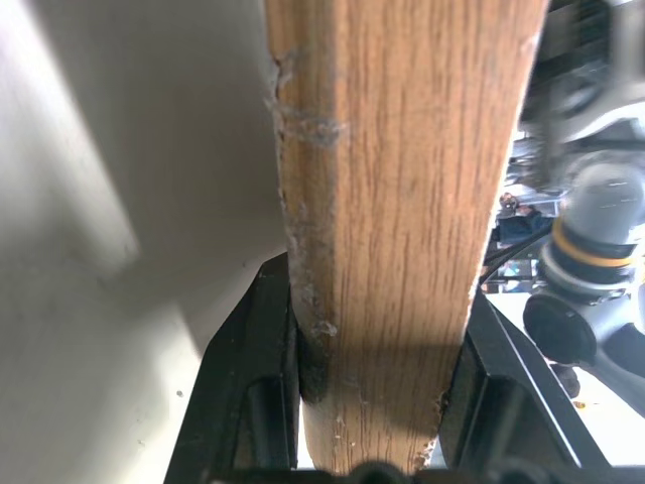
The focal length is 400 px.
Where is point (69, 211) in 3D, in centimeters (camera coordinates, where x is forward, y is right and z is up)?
(7.0, -4.5, 0.6)

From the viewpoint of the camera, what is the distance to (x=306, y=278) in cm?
5.7

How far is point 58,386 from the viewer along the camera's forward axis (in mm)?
70

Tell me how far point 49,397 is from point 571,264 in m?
0.310

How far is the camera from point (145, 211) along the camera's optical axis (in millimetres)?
84

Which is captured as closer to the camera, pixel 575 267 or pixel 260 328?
pixel 260 328

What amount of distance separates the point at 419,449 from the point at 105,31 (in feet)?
0.331

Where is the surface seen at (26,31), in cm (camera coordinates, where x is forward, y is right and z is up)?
(6.4, -4.8, 3.4)

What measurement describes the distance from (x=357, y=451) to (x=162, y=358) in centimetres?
4.8

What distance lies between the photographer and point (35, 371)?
66 mm

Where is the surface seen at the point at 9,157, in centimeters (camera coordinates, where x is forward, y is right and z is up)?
(6.2, -4.9, 1.3)

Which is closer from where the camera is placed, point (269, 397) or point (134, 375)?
point (269, 397)

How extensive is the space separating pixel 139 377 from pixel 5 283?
0.035 metres

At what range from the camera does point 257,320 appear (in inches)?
2.62

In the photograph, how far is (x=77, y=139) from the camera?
0.235 feet

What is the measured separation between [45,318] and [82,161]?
0.029 m

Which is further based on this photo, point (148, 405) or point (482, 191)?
point (148, 405)

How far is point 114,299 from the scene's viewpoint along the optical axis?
3.11 inches

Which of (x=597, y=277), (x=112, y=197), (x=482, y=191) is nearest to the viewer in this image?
(x=482, y=191)

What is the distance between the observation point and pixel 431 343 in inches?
2.40

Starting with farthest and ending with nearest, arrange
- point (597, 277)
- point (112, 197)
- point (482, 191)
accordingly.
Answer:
point (597, 277) > point (112, 197) > point (482, 191)

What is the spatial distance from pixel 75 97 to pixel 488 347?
0.083m

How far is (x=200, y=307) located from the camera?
0.099m
